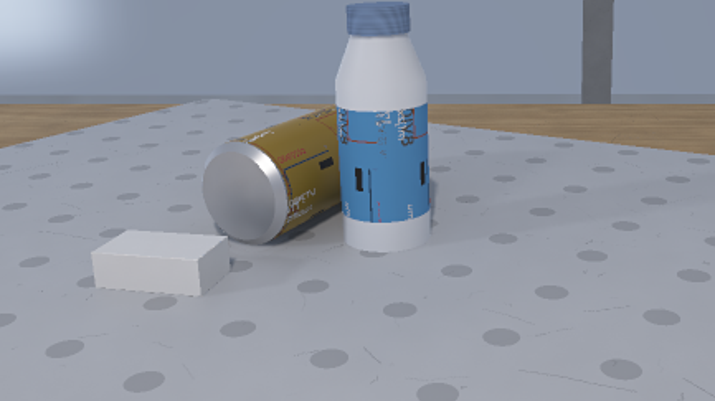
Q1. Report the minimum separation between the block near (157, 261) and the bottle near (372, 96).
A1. ~0.06 m.

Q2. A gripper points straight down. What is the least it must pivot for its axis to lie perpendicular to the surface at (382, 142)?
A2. ~90 degrees.

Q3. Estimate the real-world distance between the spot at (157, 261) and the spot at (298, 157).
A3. ~0.09 m.

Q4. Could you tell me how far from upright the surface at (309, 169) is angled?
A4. ~20 degrees.

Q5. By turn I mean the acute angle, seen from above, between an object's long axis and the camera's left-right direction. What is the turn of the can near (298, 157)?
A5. ~59 degrees.

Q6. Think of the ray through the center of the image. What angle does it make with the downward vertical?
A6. ~72 degrees.

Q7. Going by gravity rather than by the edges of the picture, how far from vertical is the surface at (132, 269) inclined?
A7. ~0 degrees.

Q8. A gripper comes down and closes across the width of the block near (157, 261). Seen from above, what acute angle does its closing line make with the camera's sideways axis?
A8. ~72 degrees.

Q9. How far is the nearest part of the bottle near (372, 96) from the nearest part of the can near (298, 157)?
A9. ~0.01 m.

